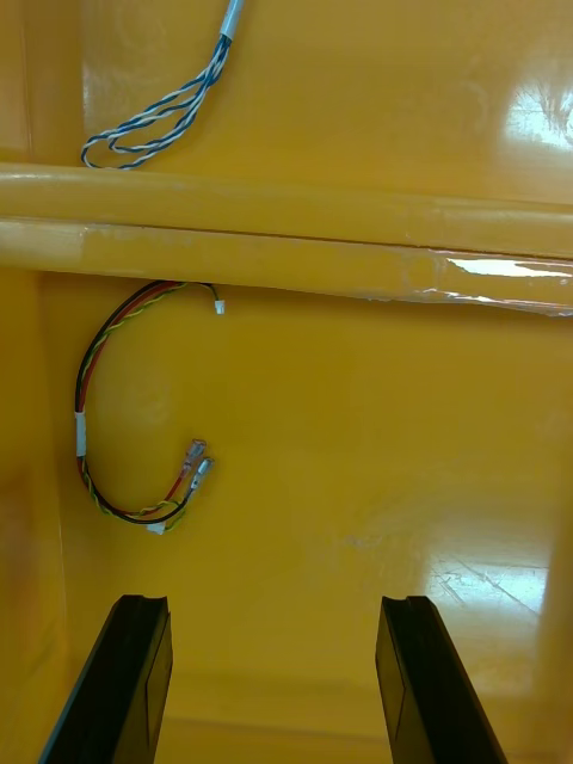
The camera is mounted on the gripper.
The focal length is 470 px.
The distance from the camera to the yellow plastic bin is 14 centimetres.
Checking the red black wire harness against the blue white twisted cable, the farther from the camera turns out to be the red black wire harness.
